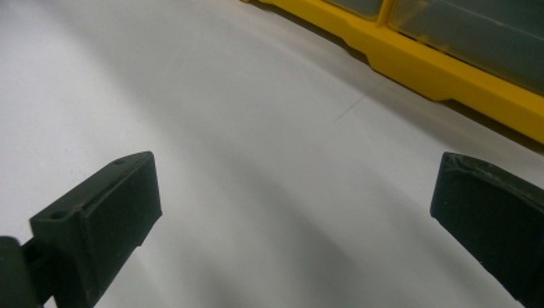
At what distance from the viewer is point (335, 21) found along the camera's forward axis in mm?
206

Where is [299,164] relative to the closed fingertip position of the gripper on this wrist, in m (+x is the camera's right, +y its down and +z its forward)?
(0.006, -0.001, 0.038)

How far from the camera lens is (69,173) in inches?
5.59

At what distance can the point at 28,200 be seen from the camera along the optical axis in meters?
0.132

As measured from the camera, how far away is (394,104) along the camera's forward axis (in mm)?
183

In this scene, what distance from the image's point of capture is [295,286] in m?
0.114

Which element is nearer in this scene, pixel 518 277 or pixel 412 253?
pixel 518 277

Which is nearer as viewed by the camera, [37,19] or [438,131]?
[438,131]

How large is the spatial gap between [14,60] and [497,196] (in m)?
0.280

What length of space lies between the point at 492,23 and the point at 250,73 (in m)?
0.143

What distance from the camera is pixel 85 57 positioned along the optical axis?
20.2 cm

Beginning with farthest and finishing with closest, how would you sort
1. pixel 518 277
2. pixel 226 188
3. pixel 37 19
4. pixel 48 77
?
pixel 37 19 → pixel 48 77 → pixel 226 188 → pixel 518 277

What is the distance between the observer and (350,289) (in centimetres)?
11.4

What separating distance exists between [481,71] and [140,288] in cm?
21.1

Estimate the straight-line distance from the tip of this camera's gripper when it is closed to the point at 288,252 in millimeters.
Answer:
38

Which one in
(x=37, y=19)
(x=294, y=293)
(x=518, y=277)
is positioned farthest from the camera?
(x=37, y=19)

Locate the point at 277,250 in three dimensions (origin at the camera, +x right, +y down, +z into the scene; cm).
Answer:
(0.3, 4.3, 12.2)

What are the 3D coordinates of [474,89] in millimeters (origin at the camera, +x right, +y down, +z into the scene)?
(116, -37, 159)

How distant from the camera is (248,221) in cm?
13.0

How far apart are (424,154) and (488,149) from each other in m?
0.040

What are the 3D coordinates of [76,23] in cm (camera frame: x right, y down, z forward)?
(-16.2, -10.8, 23.0)

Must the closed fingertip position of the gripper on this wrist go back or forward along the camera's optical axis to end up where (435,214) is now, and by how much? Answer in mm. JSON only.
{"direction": "back", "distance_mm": 23}

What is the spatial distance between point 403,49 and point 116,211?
0.601 feet

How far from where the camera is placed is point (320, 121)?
0.172m

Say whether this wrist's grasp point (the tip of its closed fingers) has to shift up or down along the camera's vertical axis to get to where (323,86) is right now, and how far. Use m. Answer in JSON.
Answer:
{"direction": "up", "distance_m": 0.053}

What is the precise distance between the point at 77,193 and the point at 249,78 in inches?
5.78

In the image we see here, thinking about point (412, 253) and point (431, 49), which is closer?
point (412, 253)
